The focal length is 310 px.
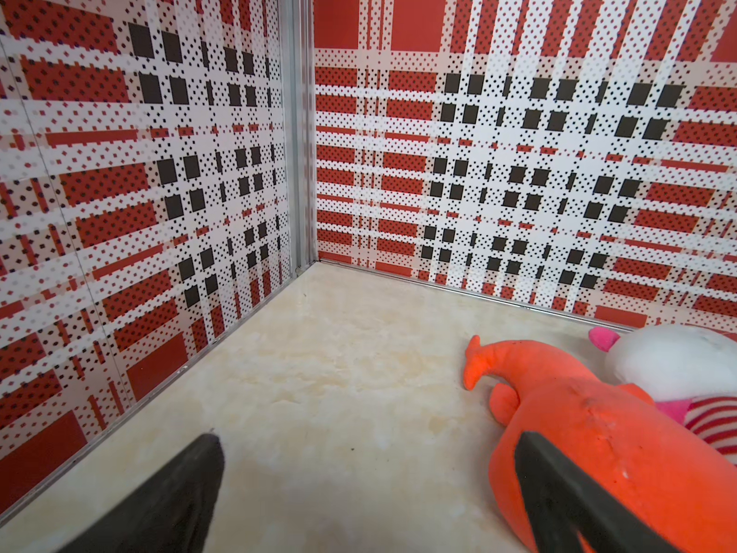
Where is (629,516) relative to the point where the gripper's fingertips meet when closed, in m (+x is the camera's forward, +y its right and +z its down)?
(-0.033, 0.052, -0.005)

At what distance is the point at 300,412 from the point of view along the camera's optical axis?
0.915 ft

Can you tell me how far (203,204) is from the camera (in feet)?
1.199

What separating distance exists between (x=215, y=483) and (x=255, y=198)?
16.26 inches

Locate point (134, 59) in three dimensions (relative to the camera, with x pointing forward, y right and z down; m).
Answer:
(0.267, -0.203, -0.177)

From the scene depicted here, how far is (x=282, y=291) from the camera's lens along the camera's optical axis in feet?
1.508

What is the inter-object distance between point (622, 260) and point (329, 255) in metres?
0.467

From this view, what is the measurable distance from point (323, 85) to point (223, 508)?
493 millimetres

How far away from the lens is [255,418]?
0.271m

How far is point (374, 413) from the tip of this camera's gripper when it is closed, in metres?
0.199

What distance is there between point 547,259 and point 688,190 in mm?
174

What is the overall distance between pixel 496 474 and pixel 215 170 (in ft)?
1.311

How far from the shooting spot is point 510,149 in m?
0.434

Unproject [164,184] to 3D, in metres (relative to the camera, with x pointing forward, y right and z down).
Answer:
(0.316, -0.208, -0.089)

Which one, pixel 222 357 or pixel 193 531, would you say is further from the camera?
pixel 222 357

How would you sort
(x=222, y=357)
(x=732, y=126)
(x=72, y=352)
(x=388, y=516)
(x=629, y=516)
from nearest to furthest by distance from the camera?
(x=629, y=516) < (x=388, y=516) < (x=72, y=352) < (x=222, y=357) < (x=732, y=126)

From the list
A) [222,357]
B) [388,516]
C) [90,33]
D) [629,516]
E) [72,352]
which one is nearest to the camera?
[629,516]

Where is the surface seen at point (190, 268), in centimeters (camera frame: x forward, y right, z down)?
(36.7, -21.0, -0.9)

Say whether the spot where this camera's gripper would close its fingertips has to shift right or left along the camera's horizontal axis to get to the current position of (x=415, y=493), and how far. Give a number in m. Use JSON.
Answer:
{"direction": "right", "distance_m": 0.034}

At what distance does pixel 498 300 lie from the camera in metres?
0.513

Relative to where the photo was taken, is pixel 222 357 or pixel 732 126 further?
pixel 732 126

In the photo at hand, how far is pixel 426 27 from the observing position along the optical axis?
402mm

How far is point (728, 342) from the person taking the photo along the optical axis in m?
0.264

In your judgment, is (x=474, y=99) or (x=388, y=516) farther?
(x=474, y=99)

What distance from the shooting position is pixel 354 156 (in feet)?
1.648

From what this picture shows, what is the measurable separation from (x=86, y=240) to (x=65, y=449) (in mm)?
172

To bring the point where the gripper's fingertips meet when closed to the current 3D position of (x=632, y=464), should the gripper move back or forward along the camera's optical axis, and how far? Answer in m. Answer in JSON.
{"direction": "forward", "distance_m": 0.056}
